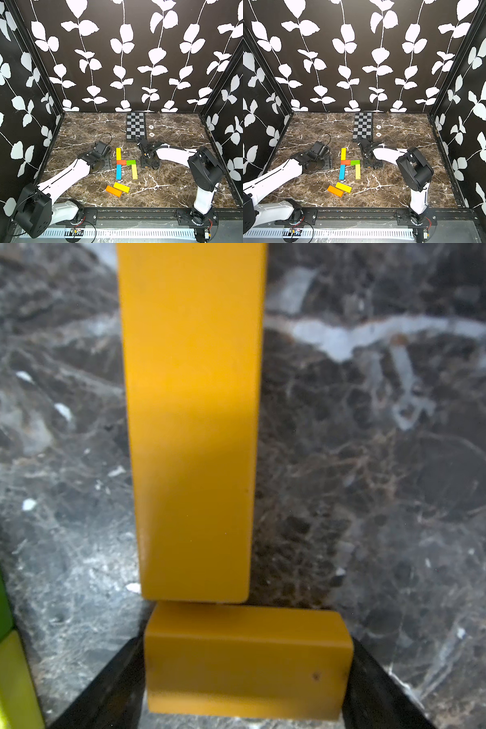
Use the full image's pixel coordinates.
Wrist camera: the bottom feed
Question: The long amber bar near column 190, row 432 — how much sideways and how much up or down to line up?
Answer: Left: 1.1 cm and up: 7.1 cm.

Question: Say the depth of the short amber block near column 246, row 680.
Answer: About 7.9 cm.

